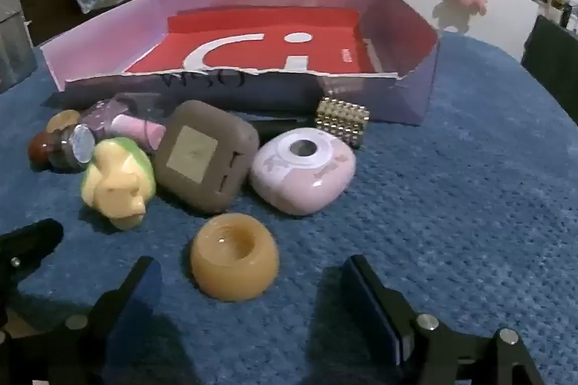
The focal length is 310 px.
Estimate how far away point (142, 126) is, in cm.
19.1
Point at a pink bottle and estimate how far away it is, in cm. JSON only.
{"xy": [301, 170], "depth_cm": 13.7}
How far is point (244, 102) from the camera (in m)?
0.211
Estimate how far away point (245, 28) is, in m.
0.370
